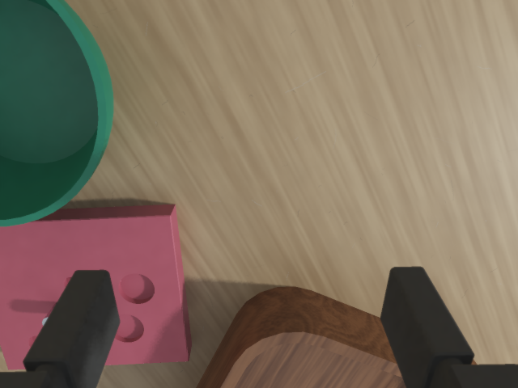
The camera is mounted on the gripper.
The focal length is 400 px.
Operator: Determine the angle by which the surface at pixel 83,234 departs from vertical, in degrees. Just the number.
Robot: 90
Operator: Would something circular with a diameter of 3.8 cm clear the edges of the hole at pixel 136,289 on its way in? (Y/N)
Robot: N.
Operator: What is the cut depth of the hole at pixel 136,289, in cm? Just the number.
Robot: 0.4
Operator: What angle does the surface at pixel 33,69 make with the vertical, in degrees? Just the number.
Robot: 90
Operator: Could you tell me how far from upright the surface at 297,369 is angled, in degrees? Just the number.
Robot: 90
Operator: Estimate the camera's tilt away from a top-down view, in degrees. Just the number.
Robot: 21
